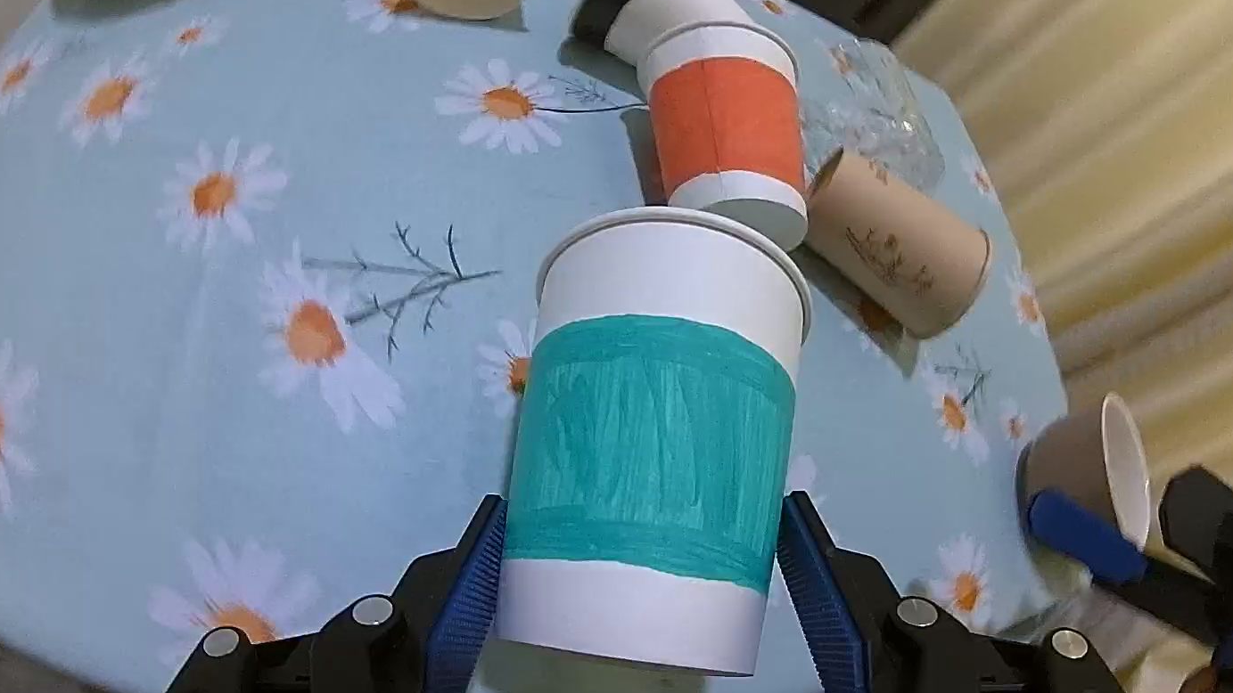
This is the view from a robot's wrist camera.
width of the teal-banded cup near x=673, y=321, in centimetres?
5.5 centimetres, roughly.

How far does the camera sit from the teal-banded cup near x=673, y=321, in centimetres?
Looks like 10.6 centimetres.

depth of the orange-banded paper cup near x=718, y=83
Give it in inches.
Close to 7.8 inches.

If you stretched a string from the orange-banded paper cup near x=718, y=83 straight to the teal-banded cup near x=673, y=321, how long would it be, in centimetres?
approx 14.1 centimetres

